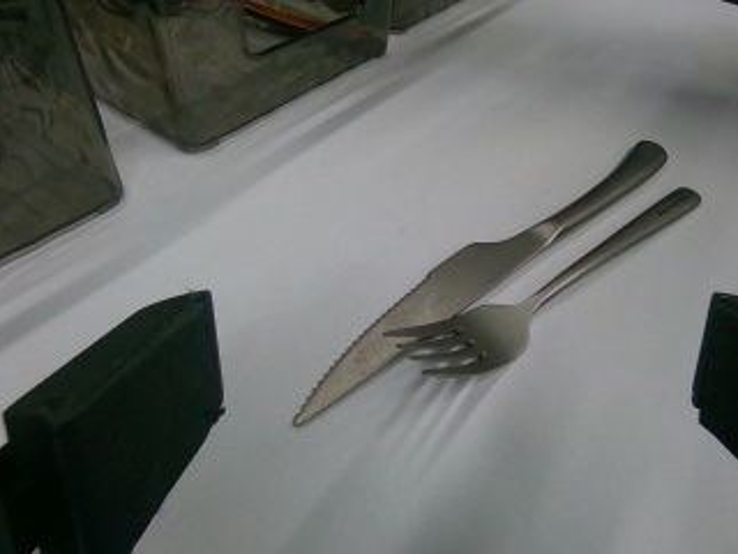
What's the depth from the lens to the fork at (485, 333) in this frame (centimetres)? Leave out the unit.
17.0
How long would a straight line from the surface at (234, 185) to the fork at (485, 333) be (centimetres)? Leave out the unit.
12.1
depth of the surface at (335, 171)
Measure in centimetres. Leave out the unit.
22.7
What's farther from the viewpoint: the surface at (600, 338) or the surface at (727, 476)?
surface at (600, 338)
